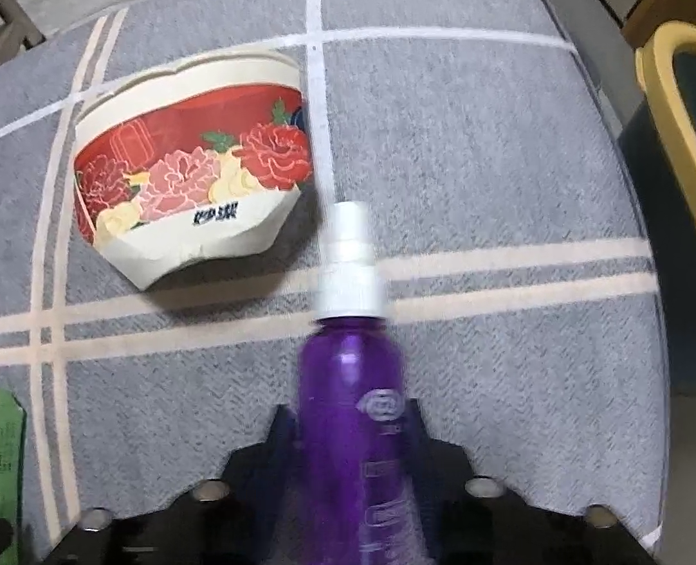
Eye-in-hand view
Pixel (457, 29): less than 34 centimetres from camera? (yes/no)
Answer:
Yes.
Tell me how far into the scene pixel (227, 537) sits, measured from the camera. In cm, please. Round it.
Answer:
I'd estimate 6 centimetres.
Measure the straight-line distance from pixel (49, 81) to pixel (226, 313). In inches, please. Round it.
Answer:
Somewhere around 7 inches.
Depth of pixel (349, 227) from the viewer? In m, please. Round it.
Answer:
About 0.12 metres.
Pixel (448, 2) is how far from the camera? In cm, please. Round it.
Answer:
Maybe 17 centimetres.
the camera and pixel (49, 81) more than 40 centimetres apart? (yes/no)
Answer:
No.
